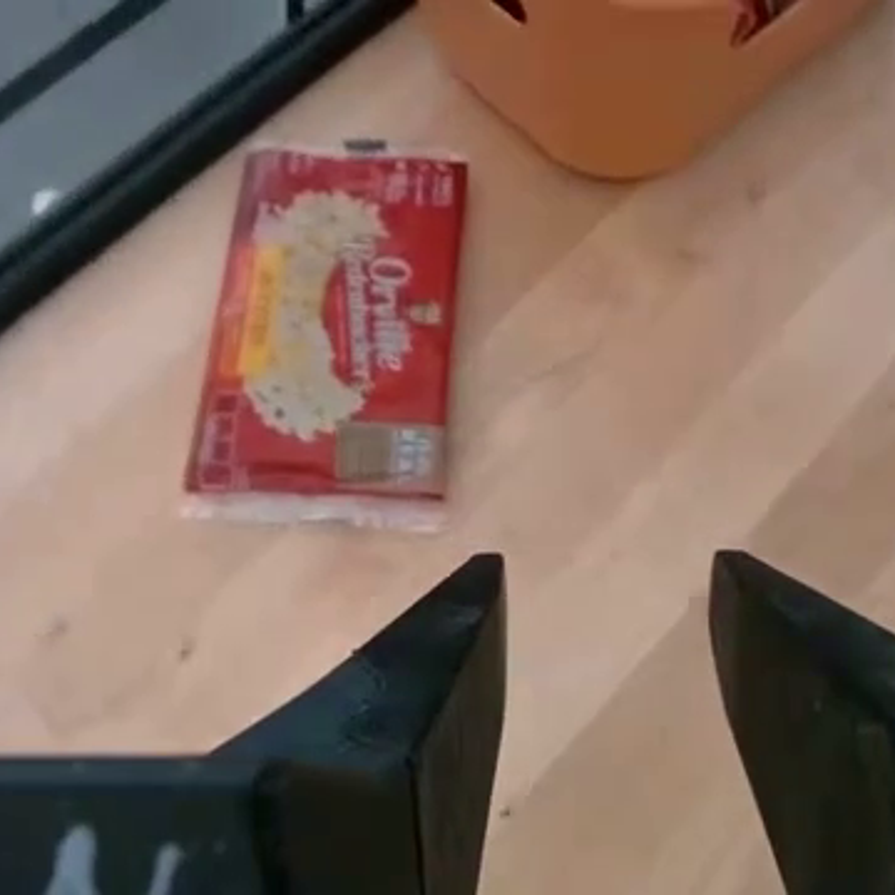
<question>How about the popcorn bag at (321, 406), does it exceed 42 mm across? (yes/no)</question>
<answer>yes</answer>
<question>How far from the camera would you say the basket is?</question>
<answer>about 305 mm</answer>
